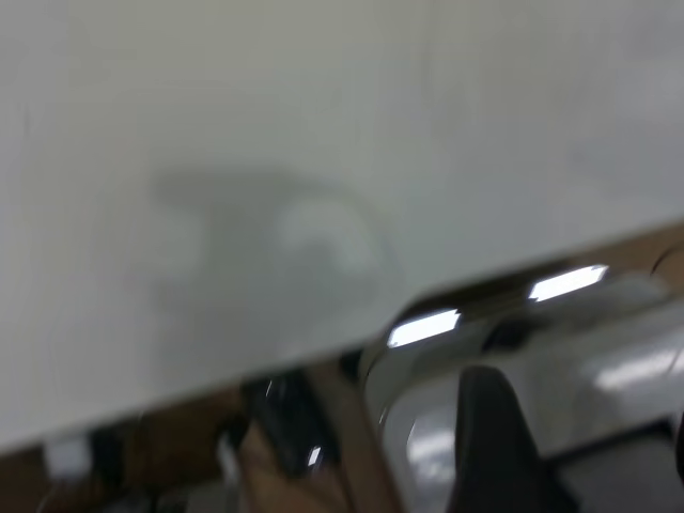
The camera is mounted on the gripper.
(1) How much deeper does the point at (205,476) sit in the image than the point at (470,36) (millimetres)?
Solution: 937
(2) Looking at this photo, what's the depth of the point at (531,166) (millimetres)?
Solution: 501
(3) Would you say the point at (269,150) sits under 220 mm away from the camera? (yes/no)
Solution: no
